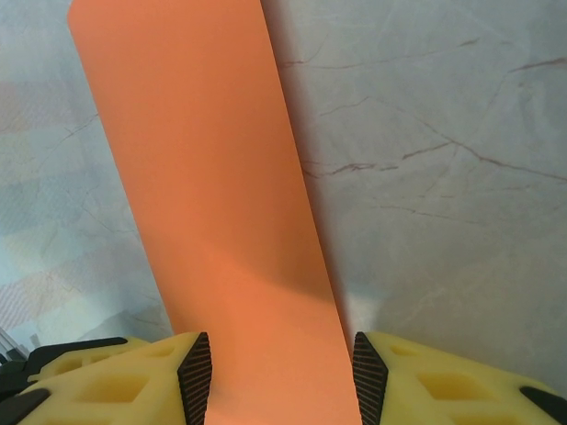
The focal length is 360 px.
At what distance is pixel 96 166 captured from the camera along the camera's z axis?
16.5 centimetres

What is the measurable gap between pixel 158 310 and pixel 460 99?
15.5 centimetres

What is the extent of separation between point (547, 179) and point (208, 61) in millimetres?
86

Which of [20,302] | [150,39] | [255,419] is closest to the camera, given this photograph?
[150,39]

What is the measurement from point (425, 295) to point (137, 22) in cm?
11.8

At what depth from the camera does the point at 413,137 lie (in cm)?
7.4

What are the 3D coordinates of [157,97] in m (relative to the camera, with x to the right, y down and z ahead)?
(-0.042, -0.039, 0.121)

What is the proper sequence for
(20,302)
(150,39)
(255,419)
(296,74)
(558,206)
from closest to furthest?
(558,206) → (296,74) → (150,39) → (255,419) → (20,302)

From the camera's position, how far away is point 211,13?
96mm

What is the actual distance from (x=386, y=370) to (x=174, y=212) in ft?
0.312

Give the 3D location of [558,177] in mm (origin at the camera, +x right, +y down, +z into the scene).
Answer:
(47, -6, 62)

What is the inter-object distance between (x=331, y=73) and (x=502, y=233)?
0.159ft

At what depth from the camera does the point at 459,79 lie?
2.60 inches

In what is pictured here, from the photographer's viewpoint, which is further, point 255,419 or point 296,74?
point 255,419

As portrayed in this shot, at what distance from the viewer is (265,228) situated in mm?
108

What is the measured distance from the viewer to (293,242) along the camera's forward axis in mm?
102

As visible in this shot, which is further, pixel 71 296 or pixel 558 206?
pixel 71 296

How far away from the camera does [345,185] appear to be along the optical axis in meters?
0.087

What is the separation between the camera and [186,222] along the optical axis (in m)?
0.132

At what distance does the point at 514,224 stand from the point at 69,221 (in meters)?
0.219

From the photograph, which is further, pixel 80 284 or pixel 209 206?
pixel 80 284

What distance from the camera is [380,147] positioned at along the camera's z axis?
0.079 meters

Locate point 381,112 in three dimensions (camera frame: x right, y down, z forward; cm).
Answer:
(2.1, -2.1, 7.7)
